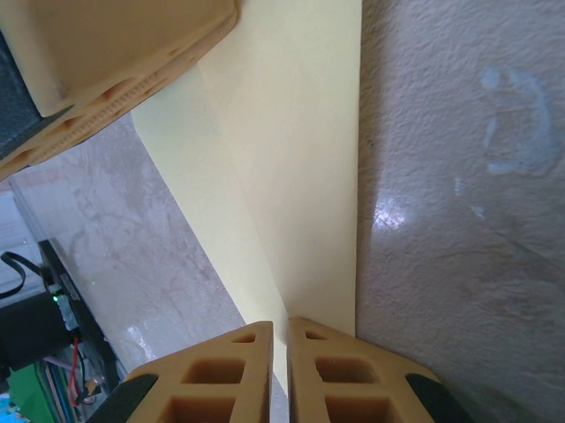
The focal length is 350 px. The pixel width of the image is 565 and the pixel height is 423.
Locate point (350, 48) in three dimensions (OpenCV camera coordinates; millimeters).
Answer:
(12, -28, 59)

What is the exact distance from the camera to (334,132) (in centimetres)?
6.6

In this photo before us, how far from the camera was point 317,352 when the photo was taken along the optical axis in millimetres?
72

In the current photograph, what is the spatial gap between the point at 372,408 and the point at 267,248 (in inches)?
1.79

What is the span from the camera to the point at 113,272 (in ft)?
0.724

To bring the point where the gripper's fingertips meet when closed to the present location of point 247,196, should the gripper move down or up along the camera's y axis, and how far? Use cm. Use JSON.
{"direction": "up", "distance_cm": 3.7}

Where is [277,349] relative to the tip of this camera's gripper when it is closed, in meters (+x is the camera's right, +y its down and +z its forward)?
(-0.002, 0.008, 0.010)

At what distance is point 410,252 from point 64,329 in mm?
379

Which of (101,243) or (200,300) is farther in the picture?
(101,243)

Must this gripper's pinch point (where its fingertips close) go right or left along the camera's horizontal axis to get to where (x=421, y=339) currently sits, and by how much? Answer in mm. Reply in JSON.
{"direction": "right", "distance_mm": 26}

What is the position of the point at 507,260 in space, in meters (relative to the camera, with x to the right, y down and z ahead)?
(0.033, 0.007, 0.050)

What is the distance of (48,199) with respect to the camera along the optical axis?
326 mm

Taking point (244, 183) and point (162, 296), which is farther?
point (162, 296)

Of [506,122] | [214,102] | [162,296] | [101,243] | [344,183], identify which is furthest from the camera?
[101,243]

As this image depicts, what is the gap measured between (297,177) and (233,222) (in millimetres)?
32

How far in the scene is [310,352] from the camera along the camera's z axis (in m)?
0.072

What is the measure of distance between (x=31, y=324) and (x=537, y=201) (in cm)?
40.0

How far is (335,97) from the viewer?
0.064 meters

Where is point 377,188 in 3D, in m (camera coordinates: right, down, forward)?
(0.018, -0.004, 0.063)

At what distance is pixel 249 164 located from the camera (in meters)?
0.088

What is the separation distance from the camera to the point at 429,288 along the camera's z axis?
6.1 centimetres

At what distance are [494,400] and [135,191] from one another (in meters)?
0.143

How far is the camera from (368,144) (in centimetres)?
6.2

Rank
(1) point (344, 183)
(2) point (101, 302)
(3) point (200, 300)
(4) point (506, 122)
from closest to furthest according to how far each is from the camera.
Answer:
(4) point (506, 122), (1) point (344, 183), (3) point (200, 300), (2) point (101, 302)

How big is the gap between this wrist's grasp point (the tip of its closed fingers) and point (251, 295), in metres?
0.017

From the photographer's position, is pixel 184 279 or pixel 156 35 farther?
pixel 184 279

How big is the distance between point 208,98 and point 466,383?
86 millimetres
